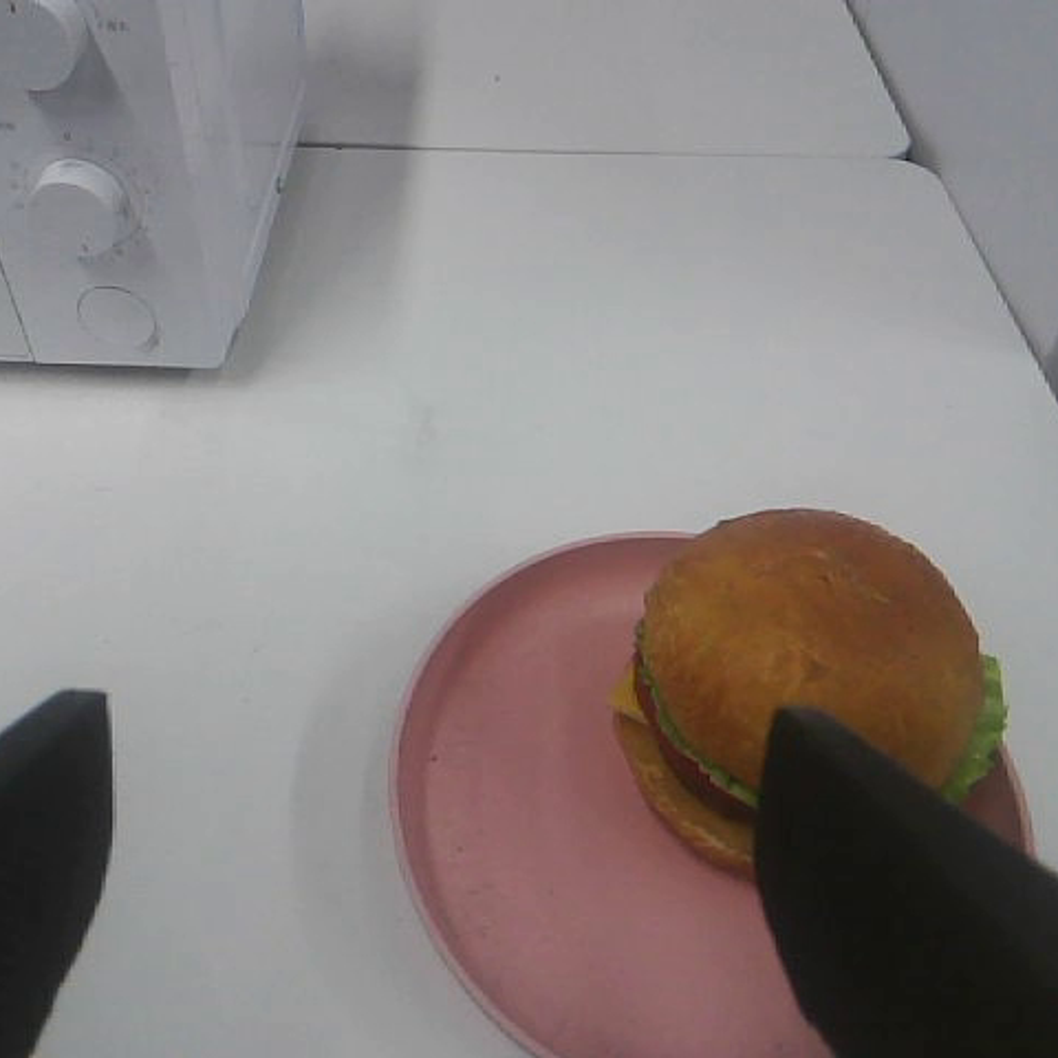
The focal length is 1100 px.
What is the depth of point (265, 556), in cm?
45.7
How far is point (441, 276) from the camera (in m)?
0.595
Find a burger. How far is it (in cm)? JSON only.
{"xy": [812, 682], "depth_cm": 30.8}
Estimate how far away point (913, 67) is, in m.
0.707
